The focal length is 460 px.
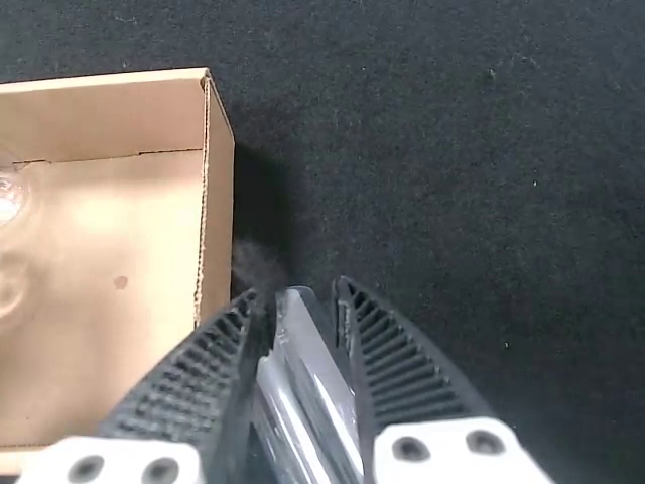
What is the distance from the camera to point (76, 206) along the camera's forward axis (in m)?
0.229

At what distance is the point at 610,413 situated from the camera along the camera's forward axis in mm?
173

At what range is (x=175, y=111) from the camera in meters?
0.205

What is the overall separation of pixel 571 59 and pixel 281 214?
16.5 cm

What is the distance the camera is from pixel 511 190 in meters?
0.209

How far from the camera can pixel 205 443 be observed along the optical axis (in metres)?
0.083

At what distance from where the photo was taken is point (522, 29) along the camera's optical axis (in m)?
0.241

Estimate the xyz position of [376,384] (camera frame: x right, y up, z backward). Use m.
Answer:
(0.013, -0.031, -0.096)

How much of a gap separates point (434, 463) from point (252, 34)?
9.64 inches

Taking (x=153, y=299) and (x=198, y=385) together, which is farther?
(x=153, y=299)

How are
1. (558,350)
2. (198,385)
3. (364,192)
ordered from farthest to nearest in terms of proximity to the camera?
1. (364,192)
2. (558,350)
3. (198,385)

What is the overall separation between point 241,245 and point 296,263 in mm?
28

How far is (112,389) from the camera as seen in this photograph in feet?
0.638

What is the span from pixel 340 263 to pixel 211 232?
0.059m

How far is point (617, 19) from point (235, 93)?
0.666 ft

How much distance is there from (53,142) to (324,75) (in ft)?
0.459

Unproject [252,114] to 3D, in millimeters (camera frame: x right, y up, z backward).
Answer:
(-33, 64, -239)

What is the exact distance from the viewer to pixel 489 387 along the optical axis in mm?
181

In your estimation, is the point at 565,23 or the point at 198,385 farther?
the point at 565,23

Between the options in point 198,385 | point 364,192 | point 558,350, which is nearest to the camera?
point 198,385

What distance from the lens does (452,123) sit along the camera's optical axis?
0.738 ft

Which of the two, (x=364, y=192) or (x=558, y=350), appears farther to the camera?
(x=364, y=192)

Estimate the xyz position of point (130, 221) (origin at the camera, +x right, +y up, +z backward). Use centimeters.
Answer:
(-9.0, 0.7, -22.3)
